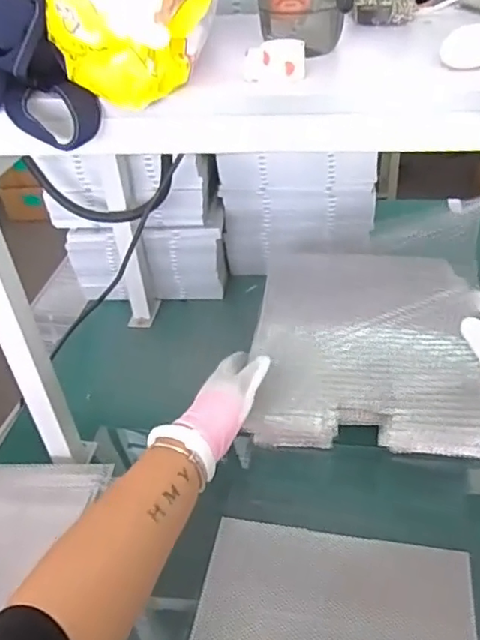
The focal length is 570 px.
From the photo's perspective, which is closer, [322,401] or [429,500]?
[322,401]

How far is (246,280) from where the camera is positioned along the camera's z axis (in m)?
1.048

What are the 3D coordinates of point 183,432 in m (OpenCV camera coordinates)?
(-0.052, 0.104, 0.524)

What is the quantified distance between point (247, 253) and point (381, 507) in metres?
0.499

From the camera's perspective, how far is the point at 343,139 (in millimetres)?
459

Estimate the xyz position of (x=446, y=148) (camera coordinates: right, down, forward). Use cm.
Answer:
(16.1, -13.3, 44.3)

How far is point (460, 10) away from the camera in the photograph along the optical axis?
59.7 centimetres

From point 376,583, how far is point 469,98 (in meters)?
0.481

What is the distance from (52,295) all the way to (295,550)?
1123 millimetres

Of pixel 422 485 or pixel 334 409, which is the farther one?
pixel 422 485

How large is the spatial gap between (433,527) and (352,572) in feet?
0.593

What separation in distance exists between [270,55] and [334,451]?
1.639 feet

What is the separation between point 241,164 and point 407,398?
0.474 metres

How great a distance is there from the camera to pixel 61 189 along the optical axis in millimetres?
876

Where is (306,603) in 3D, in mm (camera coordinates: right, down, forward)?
(71, 301, 594)

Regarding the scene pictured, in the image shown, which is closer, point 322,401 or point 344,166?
point 322,401

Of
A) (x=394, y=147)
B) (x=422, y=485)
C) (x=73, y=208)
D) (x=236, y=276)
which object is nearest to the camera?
(x=394, y=147)

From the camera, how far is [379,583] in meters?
0.599

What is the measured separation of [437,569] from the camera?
592 mm

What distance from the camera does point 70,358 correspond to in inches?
37.52

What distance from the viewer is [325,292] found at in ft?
2.552

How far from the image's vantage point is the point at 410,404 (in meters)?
0.637

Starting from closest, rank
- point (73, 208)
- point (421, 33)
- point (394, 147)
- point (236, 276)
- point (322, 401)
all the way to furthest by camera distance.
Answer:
point (394, 147) → point (421, 33) → point (322, 401) → point (73, 208) → point (236, 276)
